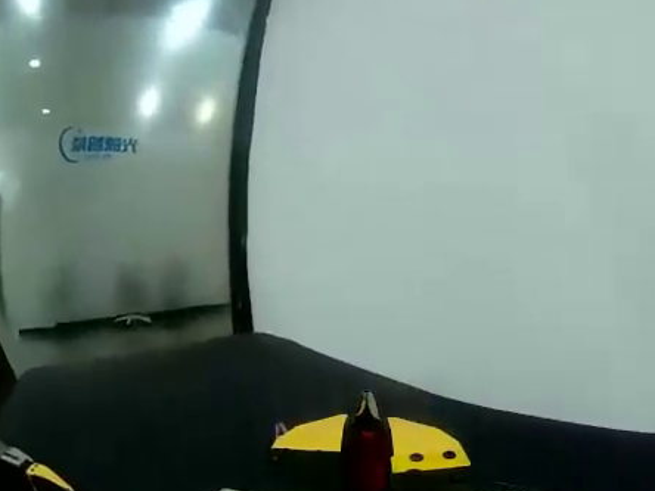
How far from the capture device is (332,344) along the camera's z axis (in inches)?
24.04

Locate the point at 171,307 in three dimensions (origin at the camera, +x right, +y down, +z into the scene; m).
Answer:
(-0.433, 0.158, 0.773)

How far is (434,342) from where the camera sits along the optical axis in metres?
0.433

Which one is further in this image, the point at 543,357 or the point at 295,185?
the point at 295,185

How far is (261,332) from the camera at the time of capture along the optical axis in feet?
2.738

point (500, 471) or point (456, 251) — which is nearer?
point (500, 471)

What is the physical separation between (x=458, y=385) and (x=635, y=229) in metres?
0.331

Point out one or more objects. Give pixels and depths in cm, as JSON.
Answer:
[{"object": "red pen", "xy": [366, 462], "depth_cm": 9.1}]

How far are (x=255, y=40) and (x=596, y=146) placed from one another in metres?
1.022

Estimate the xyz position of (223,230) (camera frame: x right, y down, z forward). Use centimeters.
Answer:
(-30.3, -4.7, 87.6)

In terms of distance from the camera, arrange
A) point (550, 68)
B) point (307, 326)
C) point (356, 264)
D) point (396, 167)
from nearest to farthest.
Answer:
1. point (550, 68)
2. point (396, 167)
3. point (356, 264)
4. point (307, 326)

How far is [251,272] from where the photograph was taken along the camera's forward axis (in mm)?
863

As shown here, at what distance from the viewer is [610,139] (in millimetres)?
235

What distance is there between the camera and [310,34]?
67.0cm

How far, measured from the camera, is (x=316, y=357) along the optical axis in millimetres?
616

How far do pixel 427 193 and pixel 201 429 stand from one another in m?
0.458

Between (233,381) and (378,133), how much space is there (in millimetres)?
497

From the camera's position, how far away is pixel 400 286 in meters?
0.481
